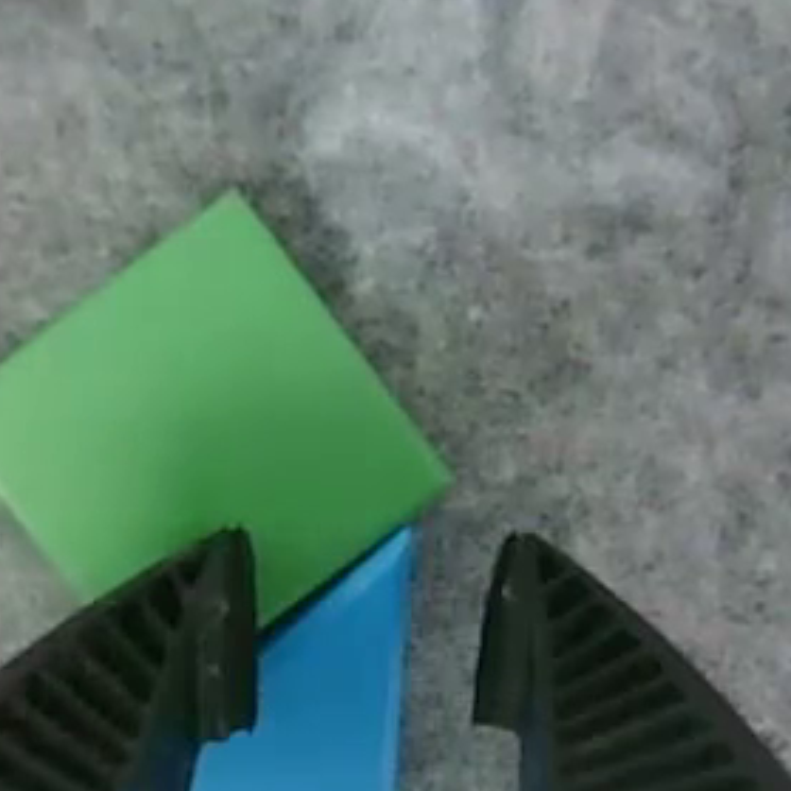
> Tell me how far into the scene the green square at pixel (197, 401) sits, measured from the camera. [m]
around 0.120 metres
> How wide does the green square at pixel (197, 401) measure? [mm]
around 35 millimetres
